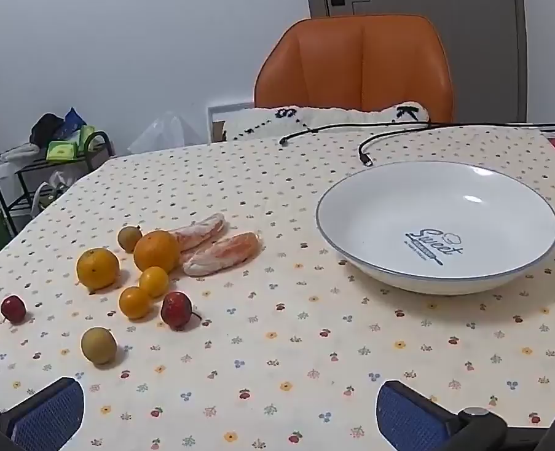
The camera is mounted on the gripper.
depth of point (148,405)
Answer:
Roughly 0.3 m.
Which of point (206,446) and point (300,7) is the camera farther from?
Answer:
Point (300,7) is deeper.
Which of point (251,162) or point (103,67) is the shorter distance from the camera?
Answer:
Point (251,162) is nearer the lens.
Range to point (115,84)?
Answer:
About 1.9 m from the camera.
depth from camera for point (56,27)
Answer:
Roughly 1.8 m from the viewpoint.
